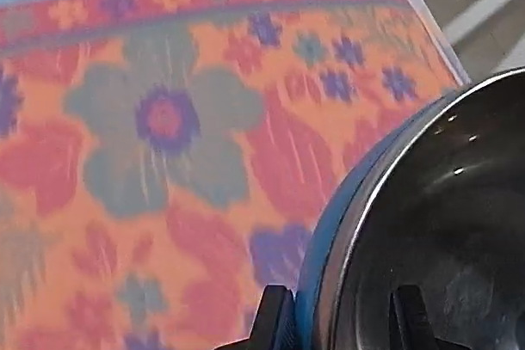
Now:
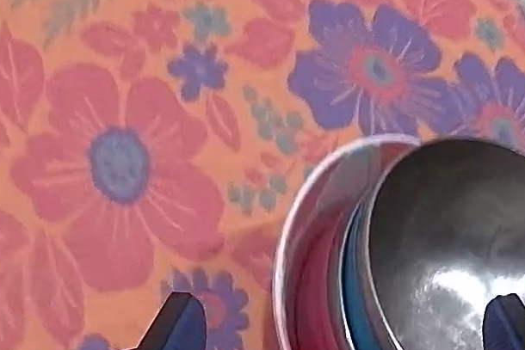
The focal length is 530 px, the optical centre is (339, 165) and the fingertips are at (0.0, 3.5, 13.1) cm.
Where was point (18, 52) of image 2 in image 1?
out of view
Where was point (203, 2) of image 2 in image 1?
[133, 272]
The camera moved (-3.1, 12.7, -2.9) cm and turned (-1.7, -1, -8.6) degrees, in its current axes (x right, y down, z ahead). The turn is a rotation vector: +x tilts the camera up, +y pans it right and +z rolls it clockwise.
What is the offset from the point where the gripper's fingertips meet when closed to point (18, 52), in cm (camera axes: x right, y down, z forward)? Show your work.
In image 1: out of view, so can't triangulate
Depth: about 23.1 cm
Right of the camera: about -16.4 cm
Down from the camera: about -5.8 cm
Offset = (right, down, depth) - fingertips = (-16.4, -5.8, 23.1) - (0.0, 3.5, 13.1) = (-16.4, -9.3, 10.0) cm
Would the fingertips close on that exact spot? no
